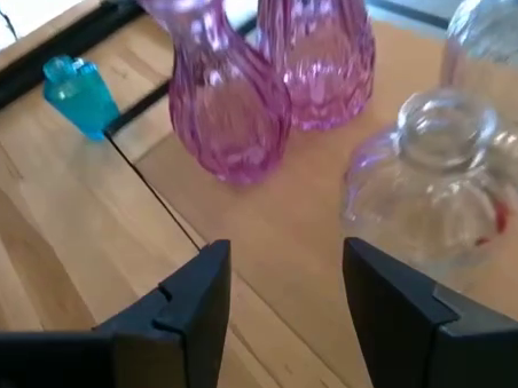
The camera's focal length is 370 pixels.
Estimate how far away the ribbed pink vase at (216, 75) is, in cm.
16.6
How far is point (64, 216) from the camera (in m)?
0.424
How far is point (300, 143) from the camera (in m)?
0.219
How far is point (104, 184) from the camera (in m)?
0.438
